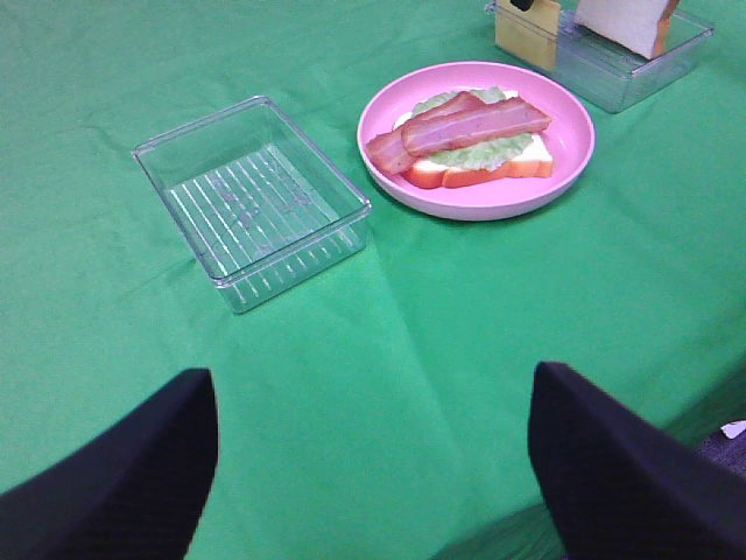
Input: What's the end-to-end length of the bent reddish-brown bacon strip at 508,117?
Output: 13.2 cm
